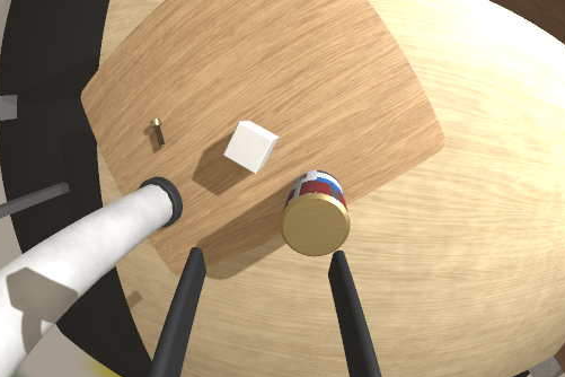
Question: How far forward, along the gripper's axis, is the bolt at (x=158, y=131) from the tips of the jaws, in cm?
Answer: roughly 25.2 cm

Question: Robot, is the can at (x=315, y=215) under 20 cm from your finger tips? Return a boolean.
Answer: true

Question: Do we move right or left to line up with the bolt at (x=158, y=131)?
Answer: left

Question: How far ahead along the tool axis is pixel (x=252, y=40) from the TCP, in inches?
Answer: roughly 10.3 in

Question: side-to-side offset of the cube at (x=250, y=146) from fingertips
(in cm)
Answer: 2.3 cm to the left

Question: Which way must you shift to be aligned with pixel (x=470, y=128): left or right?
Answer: right

